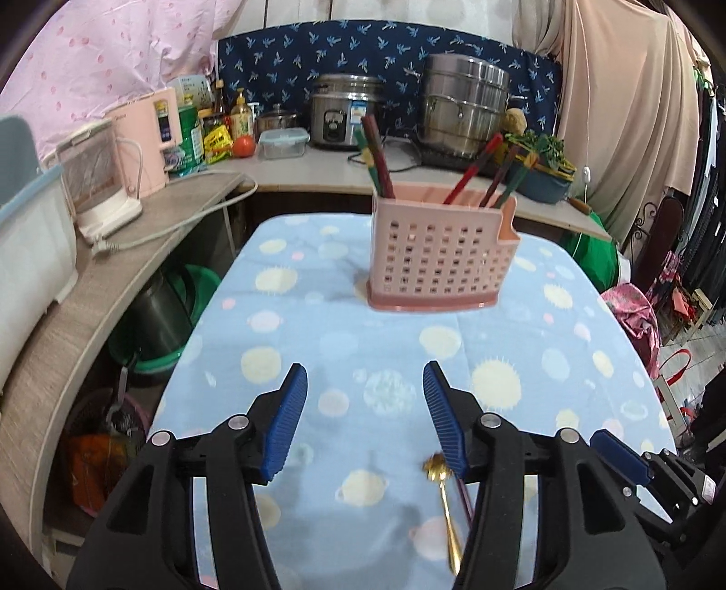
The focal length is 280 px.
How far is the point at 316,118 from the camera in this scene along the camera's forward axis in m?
0.730

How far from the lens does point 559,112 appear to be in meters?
0.737

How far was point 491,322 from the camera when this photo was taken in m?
0.337

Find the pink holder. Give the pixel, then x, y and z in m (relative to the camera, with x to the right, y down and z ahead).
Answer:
(438, 257), at (0.082, -0.041, 0.297)

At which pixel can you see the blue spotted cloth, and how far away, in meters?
[318,336], 0.311 meters

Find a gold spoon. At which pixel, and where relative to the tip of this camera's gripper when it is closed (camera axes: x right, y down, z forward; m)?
(443, 499), offset (0.068, 0.138, 0.051)

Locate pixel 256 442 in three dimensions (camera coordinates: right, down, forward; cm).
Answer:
(-3.2, 4.4, 7.0)

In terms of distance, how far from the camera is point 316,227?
1.647 ft

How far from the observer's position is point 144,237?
0.337m

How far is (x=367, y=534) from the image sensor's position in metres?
0.159

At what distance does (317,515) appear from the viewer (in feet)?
0.554

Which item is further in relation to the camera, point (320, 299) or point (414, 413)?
point (320, 299)

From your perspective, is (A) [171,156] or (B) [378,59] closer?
(A) [171,156]

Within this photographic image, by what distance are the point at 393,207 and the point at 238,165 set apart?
2.108 feet

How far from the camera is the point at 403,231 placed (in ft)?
0.910

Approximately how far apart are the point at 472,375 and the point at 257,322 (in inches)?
10.02

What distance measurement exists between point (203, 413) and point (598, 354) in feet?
1.657

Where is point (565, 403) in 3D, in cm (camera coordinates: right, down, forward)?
(23.3, 12.6, 24.3)

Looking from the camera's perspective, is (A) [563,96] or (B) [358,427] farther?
(A) [563,96]

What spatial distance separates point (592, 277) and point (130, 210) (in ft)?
4.323
